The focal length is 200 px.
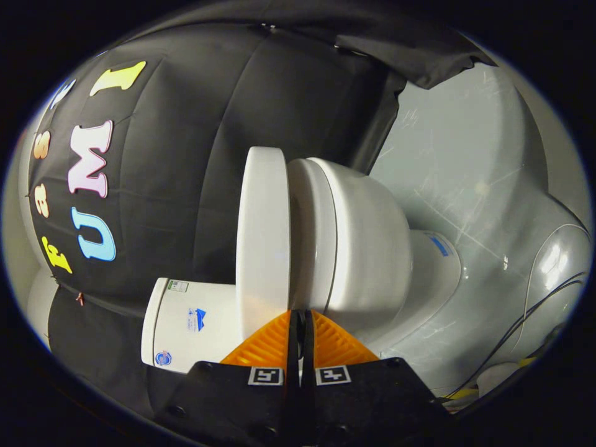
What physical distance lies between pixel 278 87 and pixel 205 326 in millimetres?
780

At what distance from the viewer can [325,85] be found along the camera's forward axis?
53.0cm

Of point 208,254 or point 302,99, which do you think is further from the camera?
point 208,254

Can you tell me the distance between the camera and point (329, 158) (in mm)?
675

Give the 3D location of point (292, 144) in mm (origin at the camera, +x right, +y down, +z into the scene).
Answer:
(-20, -298, 627)

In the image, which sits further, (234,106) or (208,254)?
(208,254)

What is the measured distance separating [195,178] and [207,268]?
44.8 cm

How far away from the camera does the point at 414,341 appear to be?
36.1 cm

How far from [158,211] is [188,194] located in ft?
0.509

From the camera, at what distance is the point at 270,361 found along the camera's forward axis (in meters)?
0.076

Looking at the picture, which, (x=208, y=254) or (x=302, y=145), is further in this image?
(x=208, y=254)

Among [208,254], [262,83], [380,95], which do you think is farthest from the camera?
[208,254]

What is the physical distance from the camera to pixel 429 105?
439 millimetres

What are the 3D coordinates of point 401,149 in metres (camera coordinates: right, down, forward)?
(0.338, -0.284, 0.569)

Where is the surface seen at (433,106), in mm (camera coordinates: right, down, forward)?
(422, -433, 428)

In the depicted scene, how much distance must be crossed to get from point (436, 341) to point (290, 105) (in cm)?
86.0

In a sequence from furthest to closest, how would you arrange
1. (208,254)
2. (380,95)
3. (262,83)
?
(208,254) > (380,95) > (262,83)

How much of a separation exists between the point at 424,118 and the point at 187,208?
0.879 m

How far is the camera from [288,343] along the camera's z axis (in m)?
0.093

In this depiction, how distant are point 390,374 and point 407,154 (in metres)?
0.660

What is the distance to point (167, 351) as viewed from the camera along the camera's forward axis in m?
0.266

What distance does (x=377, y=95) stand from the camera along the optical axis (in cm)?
57.0

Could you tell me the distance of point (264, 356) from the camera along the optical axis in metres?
0.080
